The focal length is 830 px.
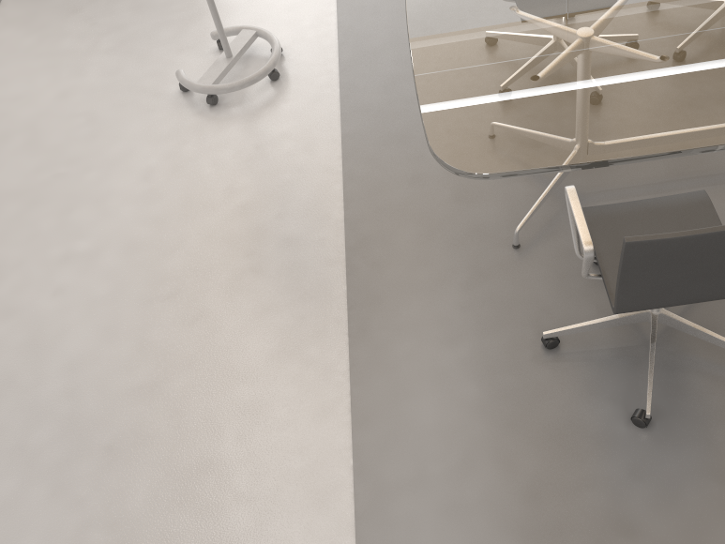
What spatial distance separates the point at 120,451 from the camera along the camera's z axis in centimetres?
293

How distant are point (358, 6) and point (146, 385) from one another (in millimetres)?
2464

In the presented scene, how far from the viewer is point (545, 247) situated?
3.18m

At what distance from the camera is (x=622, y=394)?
8.91 feet

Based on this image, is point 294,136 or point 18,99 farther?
point 18,99

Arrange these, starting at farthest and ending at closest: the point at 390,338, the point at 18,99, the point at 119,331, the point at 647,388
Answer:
the point at 18,99
the point at 119,331
the point at 390,338
the point at 647,388

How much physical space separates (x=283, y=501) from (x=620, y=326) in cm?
129

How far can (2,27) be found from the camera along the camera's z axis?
196 inches

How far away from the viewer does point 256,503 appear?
8.88ft

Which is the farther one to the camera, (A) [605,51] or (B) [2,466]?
(B) [2,466]

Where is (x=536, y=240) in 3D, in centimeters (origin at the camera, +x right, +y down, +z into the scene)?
(68, -12, 321)

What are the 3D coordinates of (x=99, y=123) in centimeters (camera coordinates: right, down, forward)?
(-131, -74, 420)

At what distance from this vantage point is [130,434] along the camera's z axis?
2.96 m

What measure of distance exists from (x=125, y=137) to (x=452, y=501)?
2478mm

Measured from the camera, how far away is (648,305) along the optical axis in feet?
7.79

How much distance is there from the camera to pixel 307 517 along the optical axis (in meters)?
2.65

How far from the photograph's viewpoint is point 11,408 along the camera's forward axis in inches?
123

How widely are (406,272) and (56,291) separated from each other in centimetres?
145

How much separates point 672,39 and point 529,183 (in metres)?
0.87

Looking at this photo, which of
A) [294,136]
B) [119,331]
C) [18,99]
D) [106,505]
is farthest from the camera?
[18,99]

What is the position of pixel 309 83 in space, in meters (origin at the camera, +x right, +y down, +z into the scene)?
(-0.27, -0.94, 4.12)

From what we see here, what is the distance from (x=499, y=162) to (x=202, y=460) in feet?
4.58

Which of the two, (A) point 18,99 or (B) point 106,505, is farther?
(A) point 18,99
